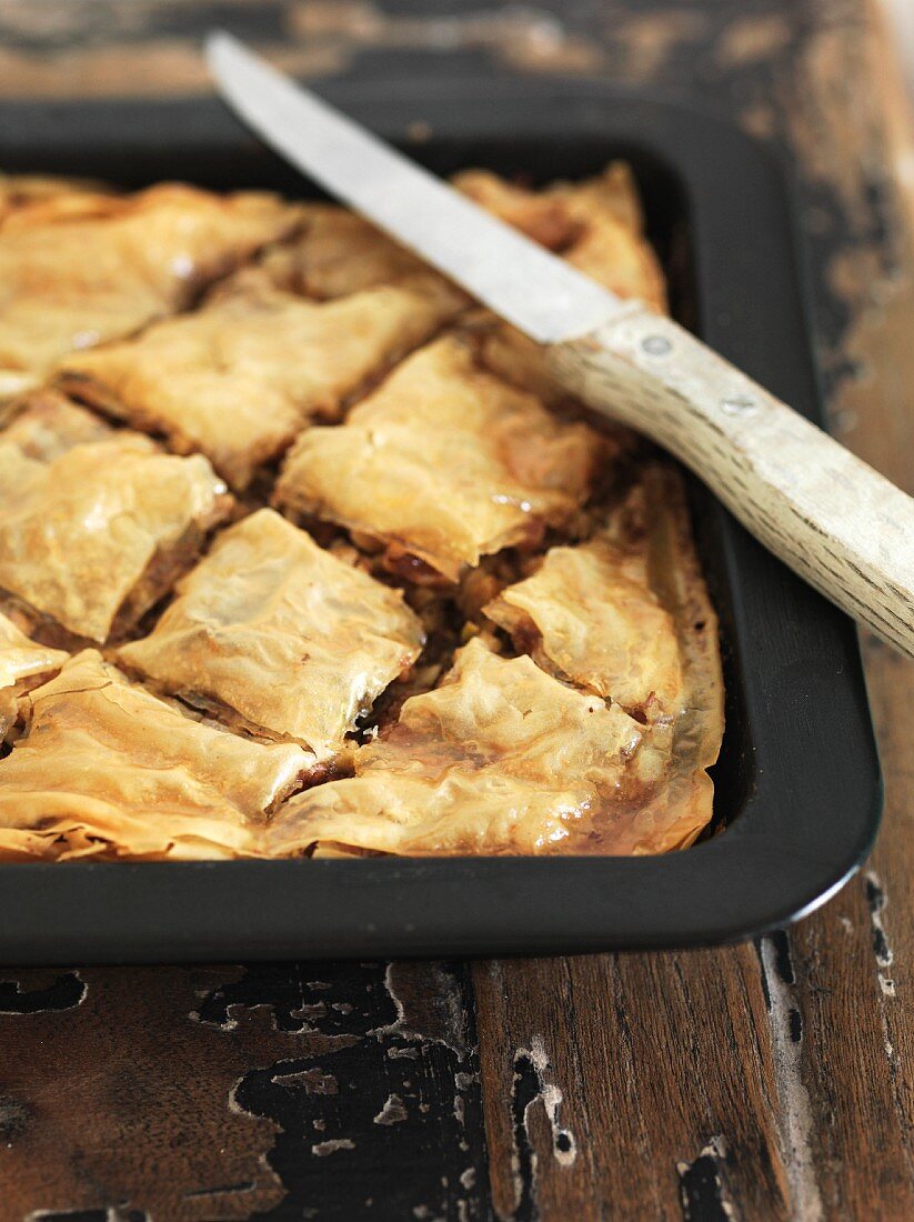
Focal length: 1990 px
Q: What distance is the knife blade @ [412, 202] from the camera at?
A: 472 mm.
Q: Is the phyllo pastry @ [496, 774] less than 700 mm from the camera?
A: Yes.
Q: the camera and pixel [669, 479] less than 310 mm apart?
A: No.
Q: Depth estimate for pixel [513, 650], please.
A: 408 mm.
